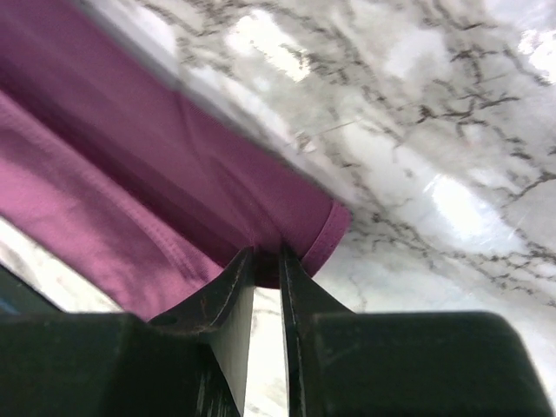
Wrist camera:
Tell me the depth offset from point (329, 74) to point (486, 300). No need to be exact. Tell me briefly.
The range offset of point (486, 300) beyond point (329, 74) is 2 cm.
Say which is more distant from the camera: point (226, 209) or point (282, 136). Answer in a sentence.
Ranking point (226, 209) and point (282, 136) by depth, the farther comes out as point (226, 209).
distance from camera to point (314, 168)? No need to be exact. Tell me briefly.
In camera coordinates, point (314, 168) has a depth of 13 cm.
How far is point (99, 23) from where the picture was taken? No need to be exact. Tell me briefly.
The image puts point (99, 23) at a depth of 13 cm.
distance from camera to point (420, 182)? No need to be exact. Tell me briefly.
The camera's distance to point (420, 182) comes out to 12 cm.
